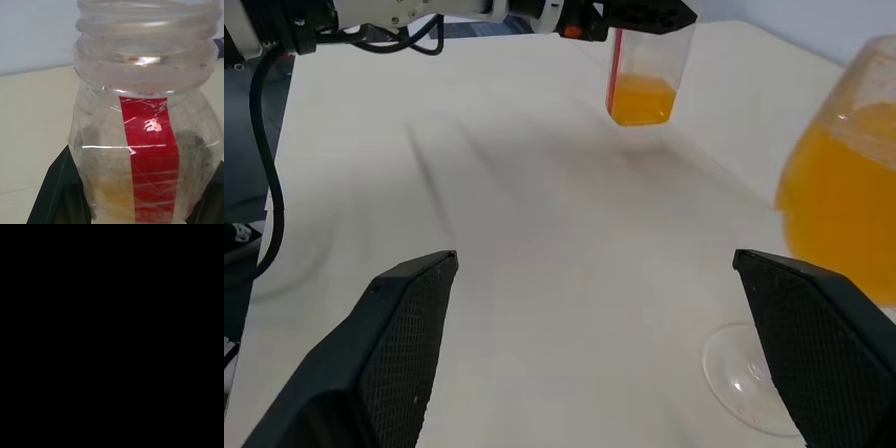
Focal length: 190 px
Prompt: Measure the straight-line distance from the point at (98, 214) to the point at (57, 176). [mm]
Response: approx. 21 mm

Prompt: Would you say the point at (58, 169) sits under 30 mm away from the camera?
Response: no

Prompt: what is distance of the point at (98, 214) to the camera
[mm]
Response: approx. 67 mm

